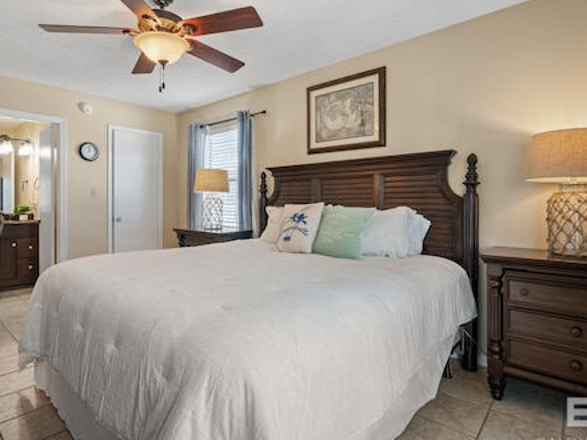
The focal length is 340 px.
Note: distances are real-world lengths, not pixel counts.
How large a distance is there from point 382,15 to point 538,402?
2647 mm

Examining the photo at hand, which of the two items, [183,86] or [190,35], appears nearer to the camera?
[190,35]

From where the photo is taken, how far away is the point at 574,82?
7.27 ft

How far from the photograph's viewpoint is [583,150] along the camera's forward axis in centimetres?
188

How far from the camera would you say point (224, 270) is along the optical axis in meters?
1.90

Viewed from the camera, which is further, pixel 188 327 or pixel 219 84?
pixel 219 84

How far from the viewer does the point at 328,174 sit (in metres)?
3.26

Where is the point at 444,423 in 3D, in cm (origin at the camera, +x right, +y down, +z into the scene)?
(79, 106, 192)

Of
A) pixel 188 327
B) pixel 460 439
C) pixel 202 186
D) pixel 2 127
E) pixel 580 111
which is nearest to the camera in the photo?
pixel 188 327

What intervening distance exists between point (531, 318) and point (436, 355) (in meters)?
0.56

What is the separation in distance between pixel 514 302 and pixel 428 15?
78.2 inches

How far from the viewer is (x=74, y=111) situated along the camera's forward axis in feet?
12.8

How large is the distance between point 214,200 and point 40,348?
2.82 metres

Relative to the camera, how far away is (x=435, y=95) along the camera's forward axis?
2719mm

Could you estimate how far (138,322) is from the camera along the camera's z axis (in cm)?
121

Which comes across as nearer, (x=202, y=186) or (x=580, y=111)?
(x=580, y=111)

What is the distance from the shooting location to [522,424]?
6.34 feet

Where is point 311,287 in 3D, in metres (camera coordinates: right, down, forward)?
(0.07, 0.29, 1.53)

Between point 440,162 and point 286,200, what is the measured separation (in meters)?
1.56

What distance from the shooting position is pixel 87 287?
5.18 ft

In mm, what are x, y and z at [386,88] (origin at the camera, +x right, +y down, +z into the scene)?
(788, -1144, 2957)

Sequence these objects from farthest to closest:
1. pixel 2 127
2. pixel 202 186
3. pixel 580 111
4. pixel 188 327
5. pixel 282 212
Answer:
1. pixel 2 127
2. pixel 202 186
3. pixel 282 212
4. pixel 580 111
5. pixel 188 327

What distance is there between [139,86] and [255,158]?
1557 mm
